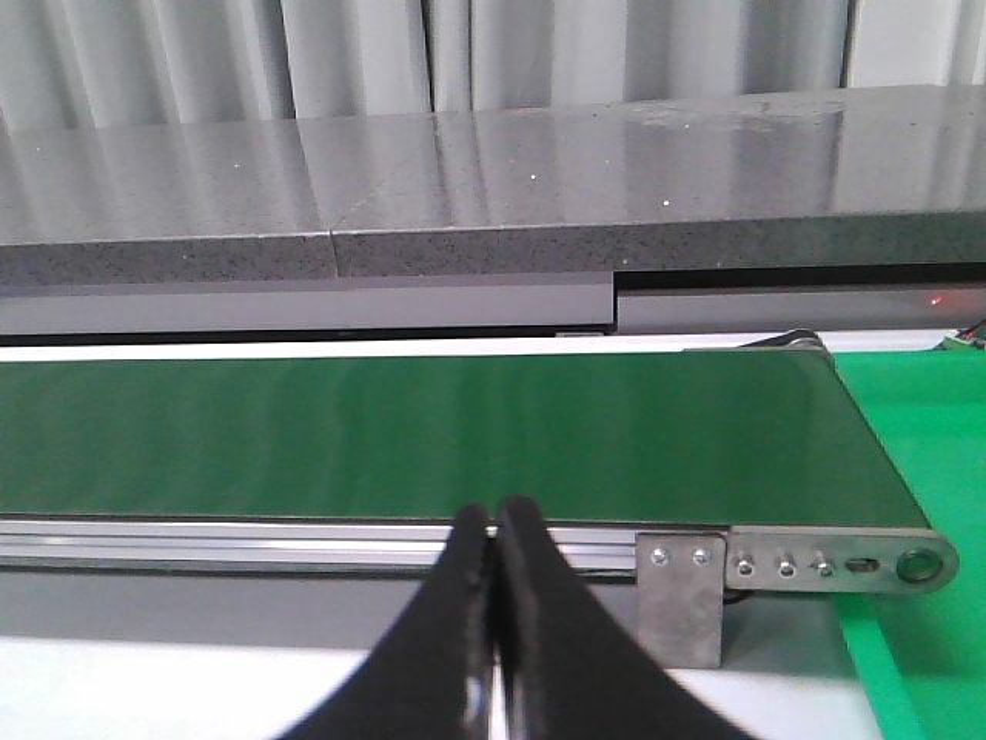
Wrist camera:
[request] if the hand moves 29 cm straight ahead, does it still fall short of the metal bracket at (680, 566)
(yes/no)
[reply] No
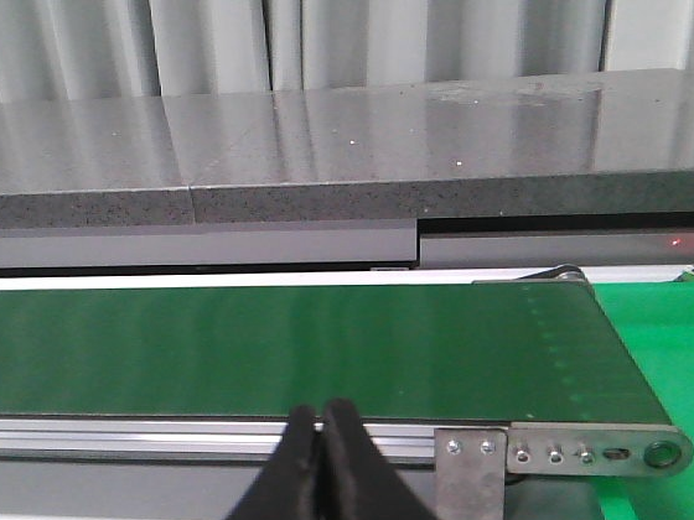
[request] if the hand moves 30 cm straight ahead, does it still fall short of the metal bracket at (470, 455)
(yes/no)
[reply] No
